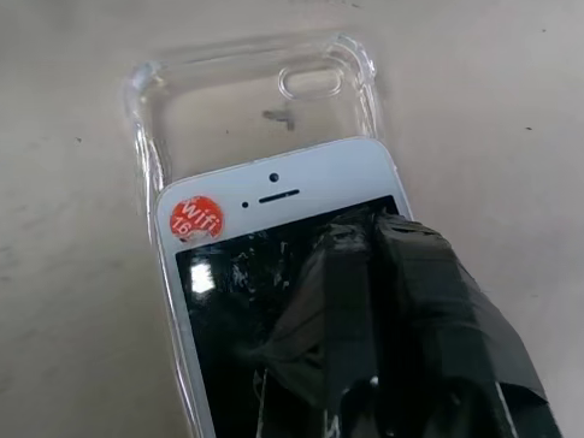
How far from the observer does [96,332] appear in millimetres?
102

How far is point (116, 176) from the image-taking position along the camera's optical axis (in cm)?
10.8

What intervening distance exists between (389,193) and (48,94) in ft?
0.26

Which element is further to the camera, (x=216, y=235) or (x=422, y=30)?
(x=422, y=30)

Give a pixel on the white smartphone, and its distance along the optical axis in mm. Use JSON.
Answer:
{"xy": [272, 197], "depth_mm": 101}

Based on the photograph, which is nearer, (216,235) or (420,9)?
(216,235)

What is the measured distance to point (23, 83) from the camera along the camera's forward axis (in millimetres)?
108

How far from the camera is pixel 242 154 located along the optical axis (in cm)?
11.3

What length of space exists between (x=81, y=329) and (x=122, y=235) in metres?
0.02

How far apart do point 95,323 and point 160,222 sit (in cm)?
2.6

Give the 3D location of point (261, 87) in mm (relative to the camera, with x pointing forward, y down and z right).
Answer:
(115, -32, -7)

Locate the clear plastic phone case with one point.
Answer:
[255,94]

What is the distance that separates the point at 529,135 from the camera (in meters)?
0.12

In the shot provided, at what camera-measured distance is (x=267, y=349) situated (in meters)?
0.07

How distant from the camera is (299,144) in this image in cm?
11.5

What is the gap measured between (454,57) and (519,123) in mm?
24

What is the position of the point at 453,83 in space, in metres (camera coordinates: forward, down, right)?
(0.120, -0.035, 0.042)

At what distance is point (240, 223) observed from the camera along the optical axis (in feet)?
0.33
